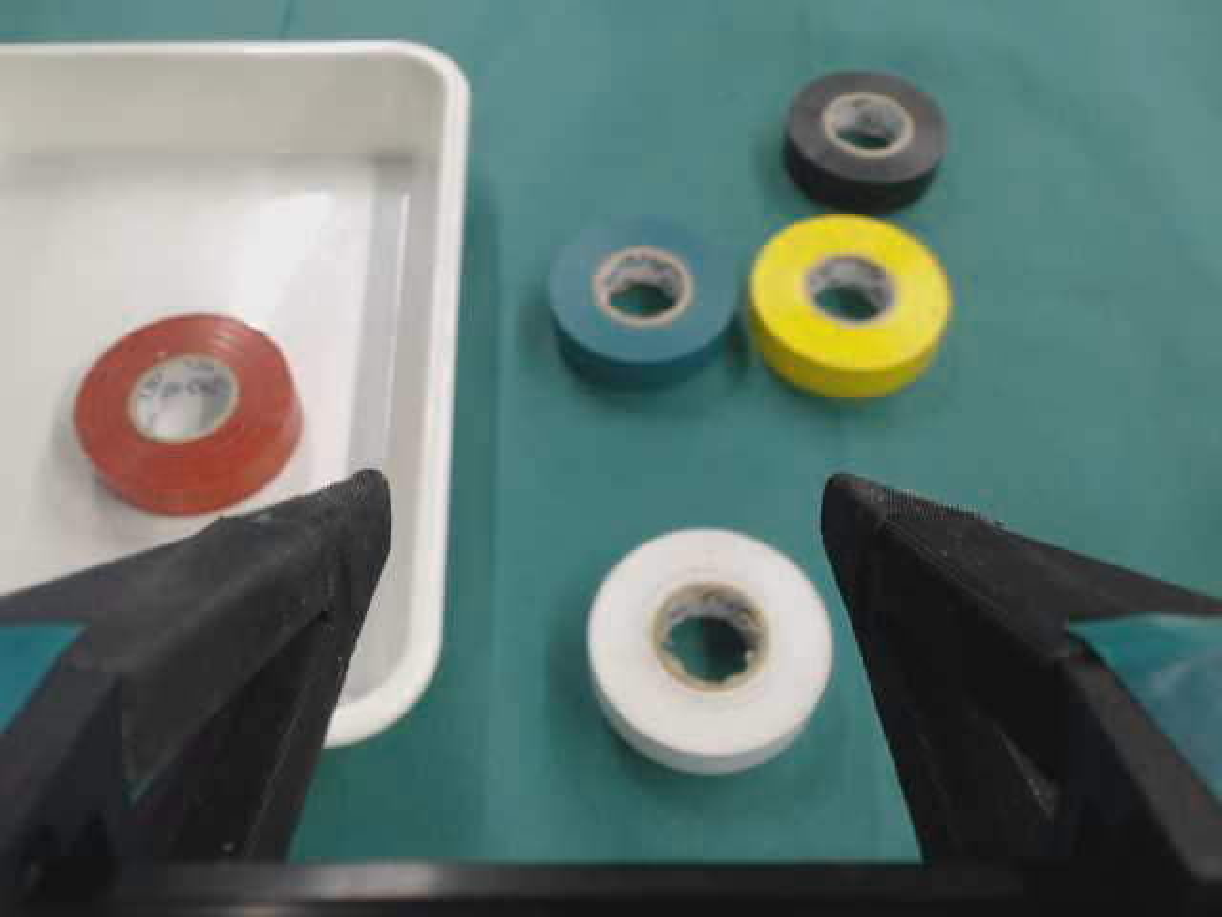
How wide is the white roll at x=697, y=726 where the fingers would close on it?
77 mm

